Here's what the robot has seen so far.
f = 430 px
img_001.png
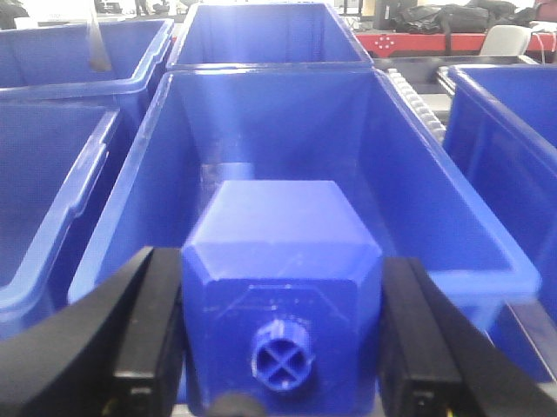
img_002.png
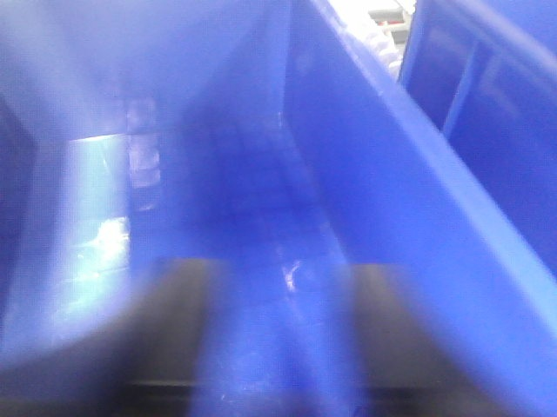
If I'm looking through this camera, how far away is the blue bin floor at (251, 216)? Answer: Its depth is about 41.3cm.
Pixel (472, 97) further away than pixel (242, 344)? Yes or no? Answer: Yes.
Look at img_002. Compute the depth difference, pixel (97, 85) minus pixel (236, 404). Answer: Just about 14.9cm.
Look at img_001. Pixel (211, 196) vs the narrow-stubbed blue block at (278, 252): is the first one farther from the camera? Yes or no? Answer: Yes.
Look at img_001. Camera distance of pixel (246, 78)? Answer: Roughly 68.6cm from the viewpoint.
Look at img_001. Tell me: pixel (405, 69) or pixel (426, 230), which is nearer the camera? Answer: Pixel (426, 230), it seems.
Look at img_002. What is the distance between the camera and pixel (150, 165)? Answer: About 46.0cm from the camera.
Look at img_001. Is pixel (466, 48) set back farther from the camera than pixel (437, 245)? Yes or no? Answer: Yes.
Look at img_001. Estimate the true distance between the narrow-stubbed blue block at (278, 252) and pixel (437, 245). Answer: Looks like 42.0cm.
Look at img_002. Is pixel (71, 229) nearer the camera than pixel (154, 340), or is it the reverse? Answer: Pixel (154, 340), I think.
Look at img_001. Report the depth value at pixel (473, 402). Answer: Around 6.4cm.
